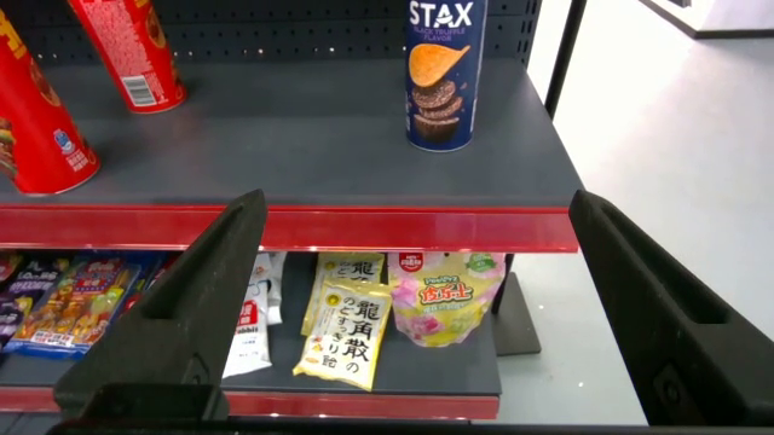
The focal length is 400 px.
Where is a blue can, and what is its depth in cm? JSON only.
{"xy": [448, 23], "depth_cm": 30.2}
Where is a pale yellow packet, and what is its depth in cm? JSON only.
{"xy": [340, 355], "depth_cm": 67.2}
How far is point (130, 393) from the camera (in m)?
0.061
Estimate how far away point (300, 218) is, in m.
0.334
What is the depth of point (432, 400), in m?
0.664
